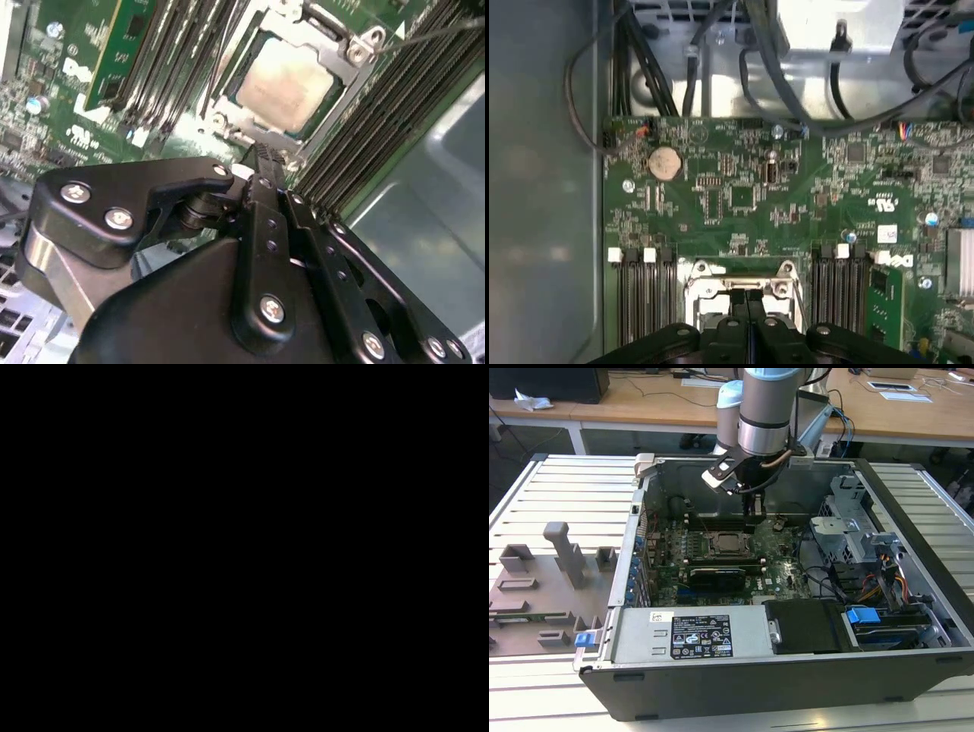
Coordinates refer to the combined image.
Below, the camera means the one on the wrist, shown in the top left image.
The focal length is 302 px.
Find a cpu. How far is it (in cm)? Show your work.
Pixel: (287, 80)
Edge pixels: (263, 119), (308, 49)
Size in pixels = sqrt((308 - 263)^2 + (119 - 49)^2) = 83 px
Real size ≈ 4.3 cm
Distance = focal length * real size / size in pixels = 302 * 4.3 / 83 = 15.6 cm
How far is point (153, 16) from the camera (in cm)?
15.0
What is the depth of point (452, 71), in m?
0.16
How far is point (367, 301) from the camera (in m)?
0.10
